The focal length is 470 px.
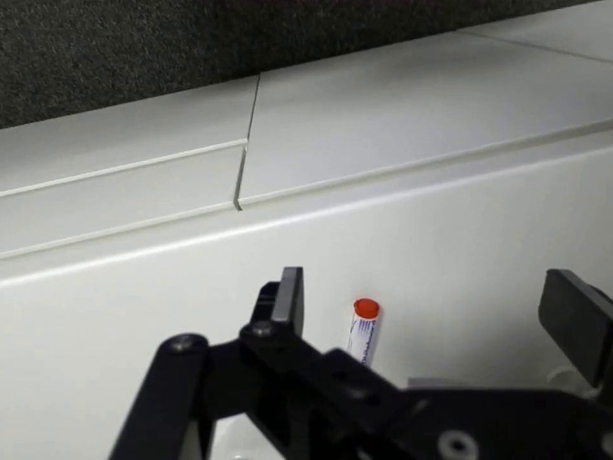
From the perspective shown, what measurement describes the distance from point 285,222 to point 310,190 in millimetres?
43

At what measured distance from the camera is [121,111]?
938mm

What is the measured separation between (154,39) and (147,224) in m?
0.859

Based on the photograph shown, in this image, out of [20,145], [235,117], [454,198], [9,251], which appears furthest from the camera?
[20,145]

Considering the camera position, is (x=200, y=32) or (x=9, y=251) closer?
(x=9, y=251)

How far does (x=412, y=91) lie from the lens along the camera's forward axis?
1.899 ft

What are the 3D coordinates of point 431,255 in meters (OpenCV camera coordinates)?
(0.096, 0.019, 0.351)

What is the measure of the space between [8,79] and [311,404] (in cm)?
129.4

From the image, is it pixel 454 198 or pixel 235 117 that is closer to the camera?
pixel 454 198

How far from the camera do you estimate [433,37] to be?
39.72 inches

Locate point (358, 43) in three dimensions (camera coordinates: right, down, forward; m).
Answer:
(0.123, -0.438, 1.097)

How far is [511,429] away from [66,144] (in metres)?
0.799

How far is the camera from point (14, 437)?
41.5 cm

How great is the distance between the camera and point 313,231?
336mm

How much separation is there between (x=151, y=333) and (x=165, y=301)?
1.33 inches

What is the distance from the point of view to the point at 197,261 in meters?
0.343

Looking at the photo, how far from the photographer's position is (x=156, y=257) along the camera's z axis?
1.117 ft

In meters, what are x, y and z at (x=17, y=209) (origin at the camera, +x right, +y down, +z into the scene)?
(-0.284, -0.020, 0.489)

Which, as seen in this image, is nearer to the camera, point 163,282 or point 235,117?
point 163,282

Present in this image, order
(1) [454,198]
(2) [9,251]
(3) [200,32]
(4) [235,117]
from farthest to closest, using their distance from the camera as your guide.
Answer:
1. (3) [200,32]
2. (4) [235,117]
3. (2) [9,251]
4. (1) [454,198]

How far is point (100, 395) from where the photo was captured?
39.8cm

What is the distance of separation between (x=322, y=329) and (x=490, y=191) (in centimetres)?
16.9

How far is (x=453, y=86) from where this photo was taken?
1.808ft
